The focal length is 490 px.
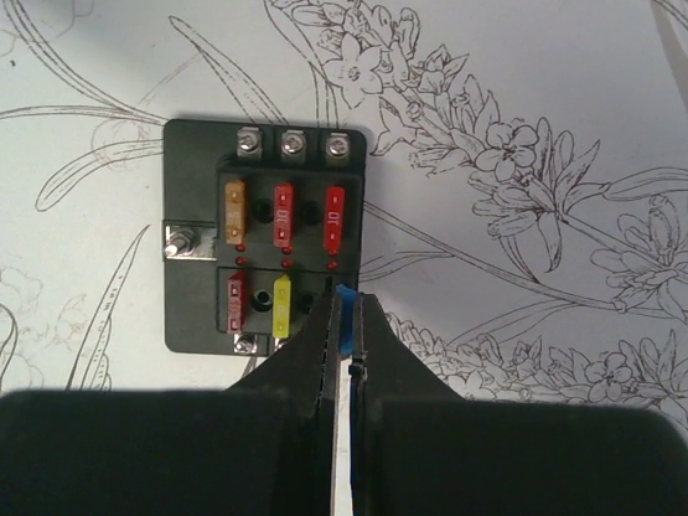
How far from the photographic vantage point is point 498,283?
0.608 feet

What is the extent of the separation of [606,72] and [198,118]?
0.145 m

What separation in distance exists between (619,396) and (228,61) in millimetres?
199

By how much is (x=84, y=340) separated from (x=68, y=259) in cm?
3.2

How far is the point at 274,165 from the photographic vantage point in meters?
0.160

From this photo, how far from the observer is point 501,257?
0.183 m

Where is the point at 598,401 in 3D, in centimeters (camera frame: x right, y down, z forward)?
(10.4, 5.9, 19.7)

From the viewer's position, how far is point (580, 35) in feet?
0.543

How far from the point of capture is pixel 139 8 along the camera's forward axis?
16.2cm

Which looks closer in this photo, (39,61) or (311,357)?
(311,357)

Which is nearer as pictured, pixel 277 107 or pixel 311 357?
pixel 311 357

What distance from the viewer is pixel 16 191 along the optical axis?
0.575 feet

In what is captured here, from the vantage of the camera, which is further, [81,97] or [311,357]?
[81,97]

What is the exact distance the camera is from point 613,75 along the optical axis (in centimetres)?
16.9

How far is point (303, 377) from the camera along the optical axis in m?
0.084

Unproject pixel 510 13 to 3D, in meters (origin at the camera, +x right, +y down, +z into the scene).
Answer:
(0.057, -0.084, 0.164)

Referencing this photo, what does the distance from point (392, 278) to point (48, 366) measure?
0.451ft

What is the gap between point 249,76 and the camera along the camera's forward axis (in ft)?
0.549

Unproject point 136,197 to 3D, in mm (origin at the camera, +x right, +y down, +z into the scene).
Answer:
(-75, -22, 176)

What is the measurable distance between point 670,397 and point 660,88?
0.404ft

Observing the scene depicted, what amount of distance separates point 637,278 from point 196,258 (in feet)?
0.550
